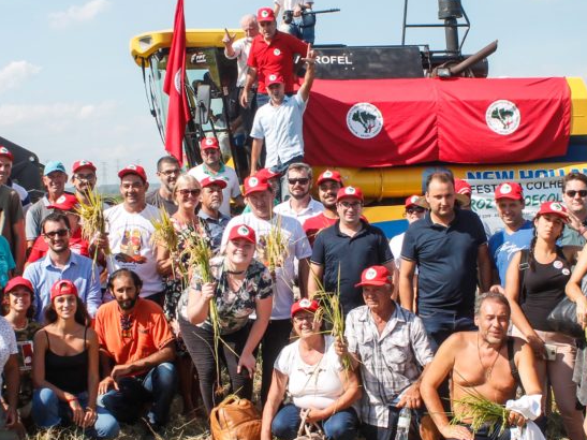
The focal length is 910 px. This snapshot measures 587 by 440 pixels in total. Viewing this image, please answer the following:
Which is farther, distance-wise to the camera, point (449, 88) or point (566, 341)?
point (449, 88)

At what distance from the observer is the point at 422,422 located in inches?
223

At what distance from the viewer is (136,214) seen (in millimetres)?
6908

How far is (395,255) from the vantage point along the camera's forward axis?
7334mm

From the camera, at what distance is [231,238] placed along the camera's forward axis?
596 centimetres

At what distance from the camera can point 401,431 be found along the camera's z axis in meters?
5.72

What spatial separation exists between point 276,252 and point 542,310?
1.80 meters

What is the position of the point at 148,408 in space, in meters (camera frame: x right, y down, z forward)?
(-1.05, 1.36, 6.63)

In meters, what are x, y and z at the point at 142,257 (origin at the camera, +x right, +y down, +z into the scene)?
(-1.13, 0.28, 6.82)

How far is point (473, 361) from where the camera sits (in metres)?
5.42

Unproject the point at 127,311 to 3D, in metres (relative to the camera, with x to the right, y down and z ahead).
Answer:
(-1.21, 0.67, 6.63)

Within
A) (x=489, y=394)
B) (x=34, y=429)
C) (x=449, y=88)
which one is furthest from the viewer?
(x=449, y=88)

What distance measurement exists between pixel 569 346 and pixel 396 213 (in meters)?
5.12

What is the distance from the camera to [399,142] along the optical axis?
10.5m

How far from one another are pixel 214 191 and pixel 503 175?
4971 mm

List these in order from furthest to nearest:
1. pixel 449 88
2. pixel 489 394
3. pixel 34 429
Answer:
pixel 449 88, pixel 34 429, pixel 489 394

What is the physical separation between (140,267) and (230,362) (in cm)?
109

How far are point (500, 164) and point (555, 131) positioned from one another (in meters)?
0.81

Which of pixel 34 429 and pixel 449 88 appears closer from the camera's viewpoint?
pixel 34 429

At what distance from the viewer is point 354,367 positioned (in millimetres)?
5878

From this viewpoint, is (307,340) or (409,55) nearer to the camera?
(307,340)

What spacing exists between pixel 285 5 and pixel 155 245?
464 cm

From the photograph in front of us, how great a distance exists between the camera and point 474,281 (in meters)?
6.08
